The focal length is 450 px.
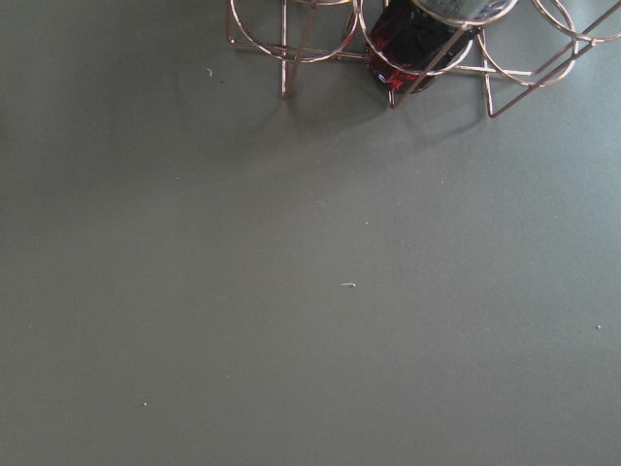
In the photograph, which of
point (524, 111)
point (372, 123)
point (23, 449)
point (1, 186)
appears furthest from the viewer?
point (524, 111)

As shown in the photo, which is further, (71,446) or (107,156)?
(107,156)

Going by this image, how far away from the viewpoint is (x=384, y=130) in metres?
0.367

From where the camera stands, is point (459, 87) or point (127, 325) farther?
point (459, 87)

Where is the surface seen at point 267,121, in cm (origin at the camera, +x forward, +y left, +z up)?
(34.8, 3.4, 8.8)

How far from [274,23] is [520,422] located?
369 mm

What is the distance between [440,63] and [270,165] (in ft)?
0.462

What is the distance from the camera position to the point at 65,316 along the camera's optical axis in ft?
0.975

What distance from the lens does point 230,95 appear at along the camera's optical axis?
346 mm

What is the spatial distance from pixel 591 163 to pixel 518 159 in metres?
0.074

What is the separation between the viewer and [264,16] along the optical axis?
363 millimetres

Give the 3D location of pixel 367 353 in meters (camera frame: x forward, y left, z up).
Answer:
(0.332, -0.041, -0.087)

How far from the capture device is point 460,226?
14.39 inches

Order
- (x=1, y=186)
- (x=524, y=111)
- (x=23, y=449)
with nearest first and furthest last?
(x=23, y=449) < (x=1, y=186) < (x=524, y=111)

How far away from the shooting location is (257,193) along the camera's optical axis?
1.106 ft

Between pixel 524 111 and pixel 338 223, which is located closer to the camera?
pixel 338 223

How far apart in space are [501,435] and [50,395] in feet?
1.047

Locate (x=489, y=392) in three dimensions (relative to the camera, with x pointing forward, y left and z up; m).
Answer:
(0.346, -0.137, -0.120)

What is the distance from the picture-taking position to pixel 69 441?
286 millimetres

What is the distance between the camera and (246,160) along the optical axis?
340 millimetres

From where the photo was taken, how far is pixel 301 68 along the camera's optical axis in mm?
362

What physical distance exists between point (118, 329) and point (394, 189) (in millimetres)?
226
